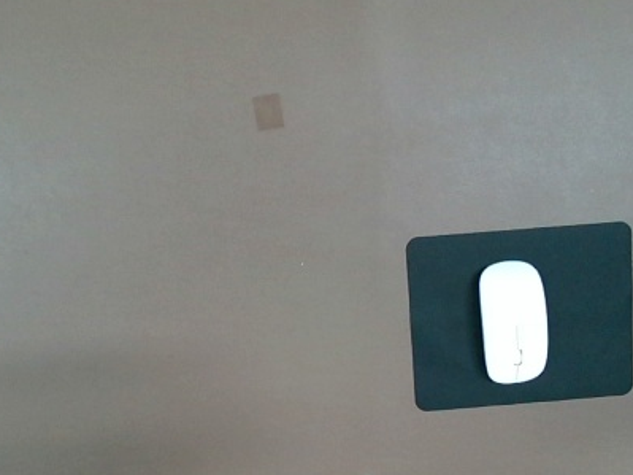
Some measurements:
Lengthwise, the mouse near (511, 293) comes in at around 11.1 cm.
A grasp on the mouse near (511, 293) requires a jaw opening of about 5.9 cm.
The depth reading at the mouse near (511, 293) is 55.0 cm.
